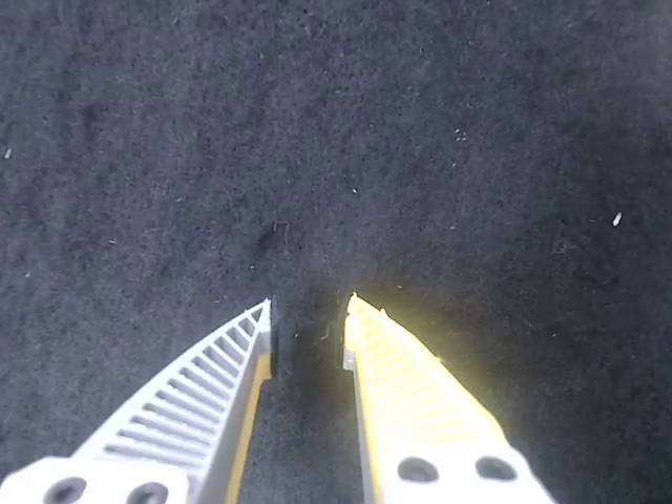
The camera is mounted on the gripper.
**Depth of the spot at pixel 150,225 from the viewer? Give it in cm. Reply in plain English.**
Seen from the camera, the spot at pixel 150,225 lies at a depth of 14.0 cm.

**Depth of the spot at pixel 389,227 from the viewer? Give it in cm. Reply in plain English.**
Seen from the camera, the spot at pixel 389,227 lies at a depth of 13.8 cm.

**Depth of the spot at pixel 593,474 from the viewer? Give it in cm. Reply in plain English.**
Seen from the camera, the spot at pixel 593,474 lies at a depth of 13.6 cm.

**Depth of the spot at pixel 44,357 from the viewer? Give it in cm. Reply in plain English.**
Seen from the camera, the spot at pixel 44,357 lies at a depth of 14.0 cm.

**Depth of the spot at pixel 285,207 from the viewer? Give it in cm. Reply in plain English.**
Seen from the camera, the spot at pixel 285,207 lies at a depth of 13.9 cm.

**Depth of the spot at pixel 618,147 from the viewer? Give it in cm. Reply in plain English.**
Seen from the camera, the spot at pixel 618,147 lies at a depth of 13.8 cm.

